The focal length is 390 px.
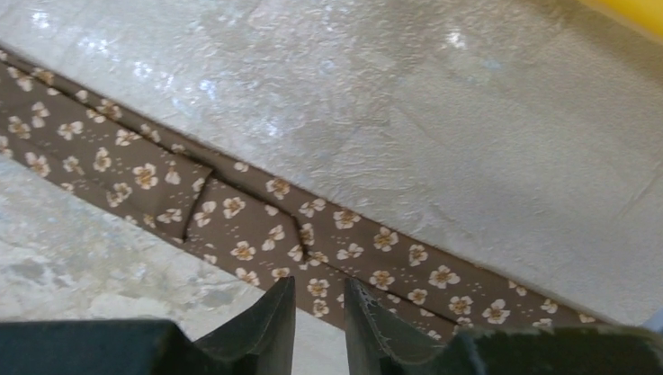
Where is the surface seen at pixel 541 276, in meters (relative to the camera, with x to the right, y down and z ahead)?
(0.091, 0.039, 0.170)

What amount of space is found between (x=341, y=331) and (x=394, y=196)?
0.266ft

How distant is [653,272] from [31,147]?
279 mm

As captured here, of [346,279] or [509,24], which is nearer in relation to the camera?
[509,24]

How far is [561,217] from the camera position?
0.158m

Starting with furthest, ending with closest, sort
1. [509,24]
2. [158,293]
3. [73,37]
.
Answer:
[158,293] > [73,37] > [509,24]

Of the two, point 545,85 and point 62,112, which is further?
point 62,112

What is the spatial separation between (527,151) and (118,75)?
16.8cm

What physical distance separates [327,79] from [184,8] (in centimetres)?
6.0

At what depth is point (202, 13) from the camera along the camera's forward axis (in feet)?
0.477

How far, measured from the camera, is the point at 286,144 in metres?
0.162

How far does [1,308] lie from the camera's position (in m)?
0.237

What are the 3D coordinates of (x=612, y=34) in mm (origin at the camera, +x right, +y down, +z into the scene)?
(93, -51, 129)

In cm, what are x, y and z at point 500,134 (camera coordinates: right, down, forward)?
(6.4, -2.0, 14.8)

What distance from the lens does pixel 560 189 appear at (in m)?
0.153

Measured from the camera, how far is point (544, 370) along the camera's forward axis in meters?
0.031

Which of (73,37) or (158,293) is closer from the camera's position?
(73,37)

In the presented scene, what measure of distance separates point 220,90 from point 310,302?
0.355ft

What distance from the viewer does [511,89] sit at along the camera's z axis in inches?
5.53

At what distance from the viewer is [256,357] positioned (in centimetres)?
8.4

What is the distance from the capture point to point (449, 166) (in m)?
0.156

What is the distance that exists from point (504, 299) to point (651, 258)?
0.059m

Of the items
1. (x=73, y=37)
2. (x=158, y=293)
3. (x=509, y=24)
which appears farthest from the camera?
(x=158, y=293)
